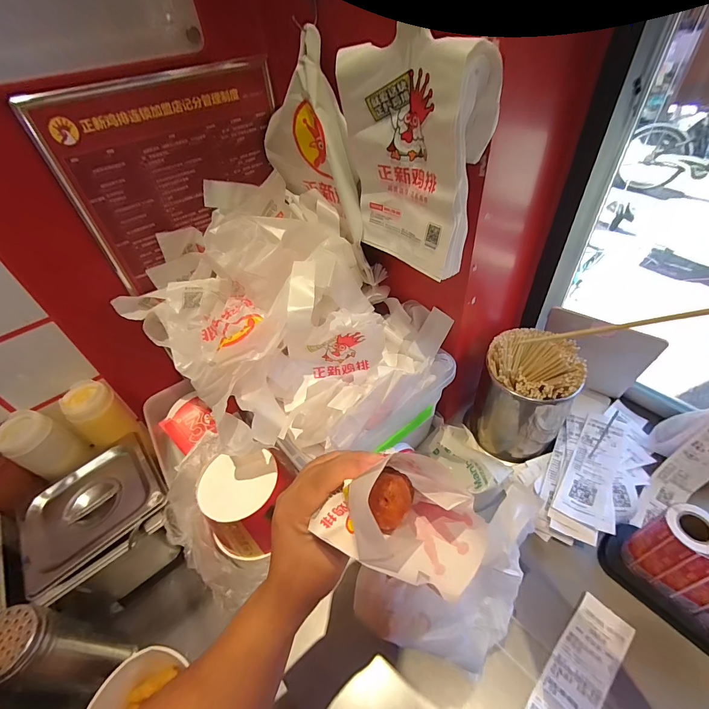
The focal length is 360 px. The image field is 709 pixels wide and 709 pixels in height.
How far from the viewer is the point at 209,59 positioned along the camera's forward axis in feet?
1.488

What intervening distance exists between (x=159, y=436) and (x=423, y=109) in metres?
0.655

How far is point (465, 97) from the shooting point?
282 millimetres

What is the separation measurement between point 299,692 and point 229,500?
9.30 inches

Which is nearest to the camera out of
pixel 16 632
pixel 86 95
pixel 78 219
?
pixel 16 632

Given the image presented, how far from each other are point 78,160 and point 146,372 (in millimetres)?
341

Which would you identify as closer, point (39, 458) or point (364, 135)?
point (364, 135)

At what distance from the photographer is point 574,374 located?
48.0 cm

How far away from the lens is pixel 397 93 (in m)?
0.338

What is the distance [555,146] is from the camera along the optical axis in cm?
45.5

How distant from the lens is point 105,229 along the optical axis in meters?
0.473

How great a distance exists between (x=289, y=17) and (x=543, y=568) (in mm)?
796

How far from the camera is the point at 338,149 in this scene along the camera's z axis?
430mm

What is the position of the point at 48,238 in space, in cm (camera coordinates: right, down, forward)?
(-37.8, -14.3, 44.3)

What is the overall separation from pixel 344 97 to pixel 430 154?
10.7 cm

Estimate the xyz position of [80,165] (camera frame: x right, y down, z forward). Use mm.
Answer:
(-323, -224, 424)

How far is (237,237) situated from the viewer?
0.479 m

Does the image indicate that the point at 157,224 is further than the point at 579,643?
Yes

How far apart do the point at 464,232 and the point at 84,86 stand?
447mm

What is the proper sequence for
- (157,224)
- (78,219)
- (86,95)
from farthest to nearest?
(157,224)
(78,219)
(86,95)

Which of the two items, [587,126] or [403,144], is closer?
[403,144]

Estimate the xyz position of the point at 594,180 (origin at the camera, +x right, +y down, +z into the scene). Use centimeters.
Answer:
(30.8, -22.2, 46.0)

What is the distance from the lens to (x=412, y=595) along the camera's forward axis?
1.106ft
